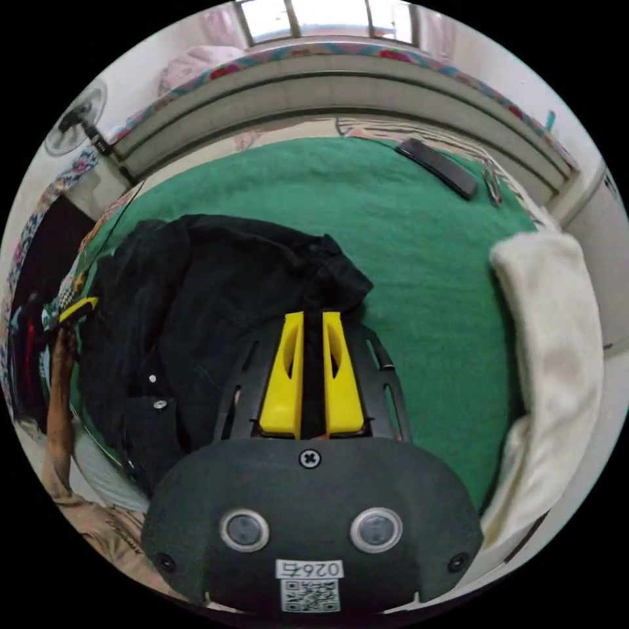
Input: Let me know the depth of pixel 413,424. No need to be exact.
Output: ~17 cm
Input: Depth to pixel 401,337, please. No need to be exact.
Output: ~19 cm
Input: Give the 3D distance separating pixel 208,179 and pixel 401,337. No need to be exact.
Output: ~49 cm
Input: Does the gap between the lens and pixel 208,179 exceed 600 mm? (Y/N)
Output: N
